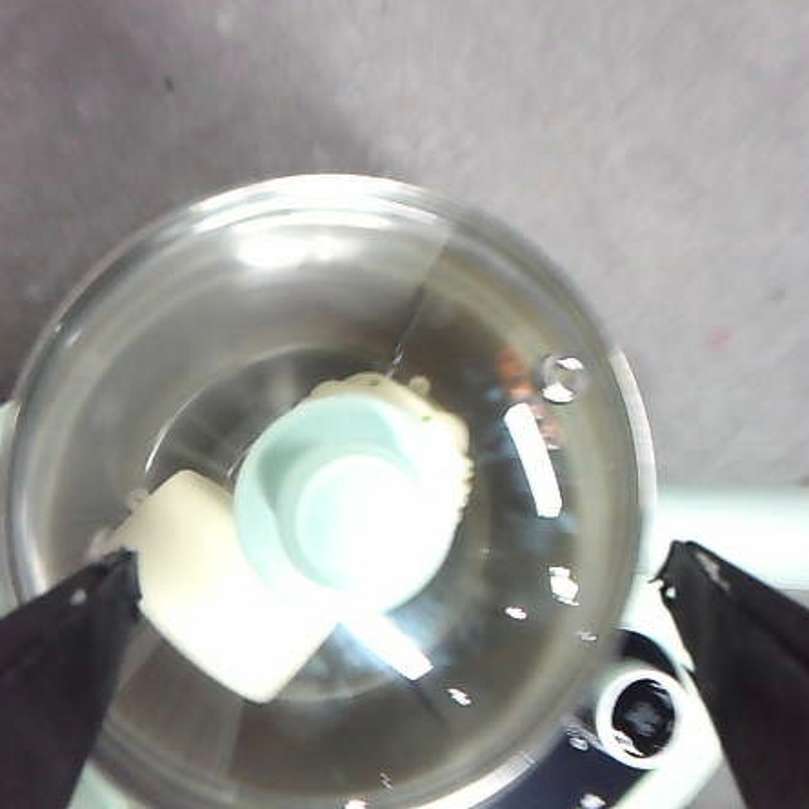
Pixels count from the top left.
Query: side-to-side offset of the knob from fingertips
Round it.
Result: 1 cm to the left
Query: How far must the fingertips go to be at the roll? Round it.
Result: 10 cm
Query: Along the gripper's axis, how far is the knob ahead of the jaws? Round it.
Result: 4 cm
